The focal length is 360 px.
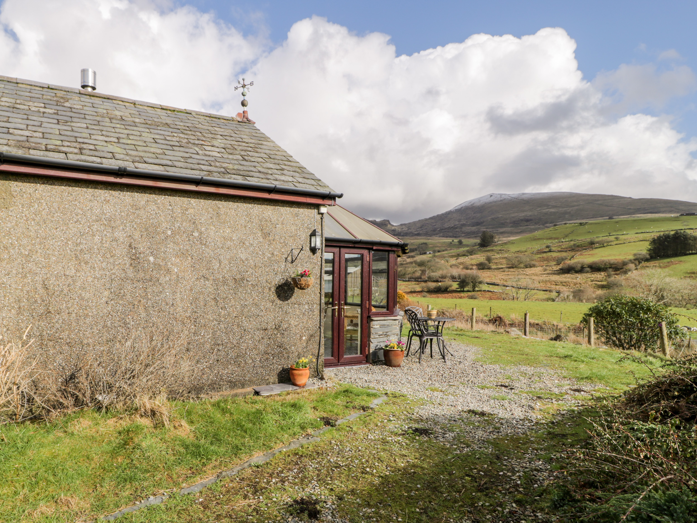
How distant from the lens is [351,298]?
9031mm

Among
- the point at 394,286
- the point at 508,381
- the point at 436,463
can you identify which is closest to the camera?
the point at 436,463

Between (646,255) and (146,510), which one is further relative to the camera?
(646,255)

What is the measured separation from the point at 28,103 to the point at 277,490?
770 cm

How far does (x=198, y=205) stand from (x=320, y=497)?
470 cm

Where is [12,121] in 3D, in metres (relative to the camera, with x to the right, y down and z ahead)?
(-5.27, -2.20, 5.70)

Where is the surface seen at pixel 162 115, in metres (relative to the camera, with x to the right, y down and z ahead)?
(-4.08, -3.21, 7.97)

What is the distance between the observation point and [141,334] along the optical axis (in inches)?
217

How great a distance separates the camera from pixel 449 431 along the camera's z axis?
506cm

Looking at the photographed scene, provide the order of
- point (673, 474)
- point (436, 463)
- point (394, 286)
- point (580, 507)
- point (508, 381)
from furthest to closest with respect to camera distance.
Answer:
point (394, 286) → point (508, 381) → point (436, 463) → point (580, 507) → point (673, 474)

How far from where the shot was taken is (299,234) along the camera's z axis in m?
6.92

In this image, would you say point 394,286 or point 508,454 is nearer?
point 508,454

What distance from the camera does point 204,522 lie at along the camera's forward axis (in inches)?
118

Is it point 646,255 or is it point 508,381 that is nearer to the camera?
point 508,381

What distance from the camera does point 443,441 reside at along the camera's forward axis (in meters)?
4.71

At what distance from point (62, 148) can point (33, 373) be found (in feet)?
10.5

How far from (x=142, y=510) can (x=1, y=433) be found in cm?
223

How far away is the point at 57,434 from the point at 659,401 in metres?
6.65

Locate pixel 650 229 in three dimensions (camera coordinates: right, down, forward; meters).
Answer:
(49.00, -5.12, 59.00)

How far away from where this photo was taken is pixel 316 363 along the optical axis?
7195mm

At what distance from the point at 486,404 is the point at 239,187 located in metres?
5.68

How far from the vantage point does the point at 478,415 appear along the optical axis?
5.71 m

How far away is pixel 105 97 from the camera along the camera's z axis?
25.5 feet
